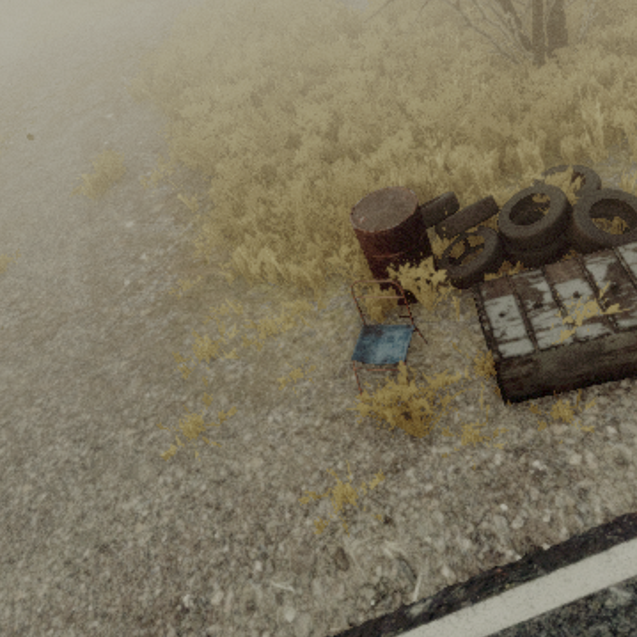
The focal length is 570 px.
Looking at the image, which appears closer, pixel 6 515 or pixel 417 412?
pixel 417 412

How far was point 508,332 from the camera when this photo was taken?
3.78 metres

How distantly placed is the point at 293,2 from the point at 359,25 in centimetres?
314

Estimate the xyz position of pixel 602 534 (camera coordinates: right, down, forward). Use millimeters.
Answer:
(1598, 1208, 3159)

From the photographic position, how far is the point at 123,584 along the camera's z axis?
419 cm

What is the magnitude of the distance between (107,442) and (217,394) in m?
1.08

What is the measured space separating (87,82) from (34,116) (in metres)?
1.57

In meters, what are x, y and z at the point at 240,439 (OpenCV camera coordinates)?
(-0.62, 0.97, 4.69)

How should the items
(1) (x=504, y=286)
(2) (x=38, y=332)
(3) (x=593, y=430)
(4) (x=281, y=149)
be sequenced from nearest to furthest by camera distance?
(3) (x=593, y=430) → (1) (x=504, y=286) → (2) (x=38, y=332) → (4) (x=281, y=149)

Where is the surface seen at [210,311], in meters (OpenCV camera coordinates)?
(-1.14, -0.09, 6.10)

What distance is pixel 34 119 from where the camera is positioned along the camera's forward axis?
1377 cm

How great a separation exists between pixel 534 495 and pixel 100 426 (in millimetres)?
3849

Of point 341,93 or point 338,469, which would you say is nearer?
point 338,469

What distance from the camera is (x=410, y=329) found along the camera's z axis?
4251mm

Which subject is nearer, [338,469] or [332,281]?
[338,469]

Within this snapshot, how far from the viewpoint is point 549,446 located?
369 centimetres

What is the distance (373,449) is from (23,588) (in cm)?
285

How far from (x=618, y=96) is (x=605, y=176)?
3.62 ft

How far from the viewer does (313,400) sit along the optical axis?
4.68 m

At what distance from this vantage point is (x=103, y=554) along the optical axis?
4420 mm

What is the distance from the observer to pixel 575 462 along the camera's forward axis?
356cm

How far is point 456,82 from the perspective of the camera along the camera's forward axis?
23.6ft

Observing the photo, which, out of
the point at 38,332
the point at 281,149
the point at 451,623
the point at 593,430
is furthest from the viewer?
the point at 281,149
